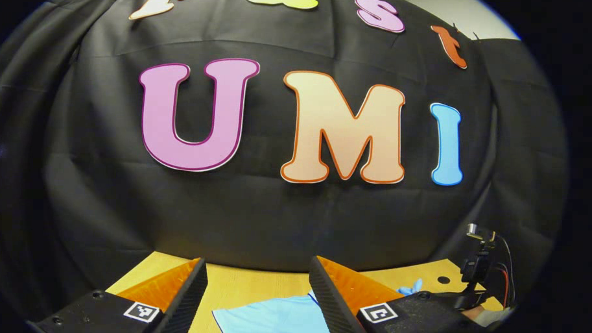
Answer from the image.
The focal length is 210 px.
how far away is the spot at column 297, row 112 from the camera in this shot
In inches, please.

17.7

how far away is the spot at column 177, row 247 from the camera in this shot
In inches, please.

19.0

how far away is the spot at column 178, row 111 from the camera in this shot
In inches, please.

16.2

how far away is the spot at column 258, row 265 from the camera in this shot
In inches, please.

20.4

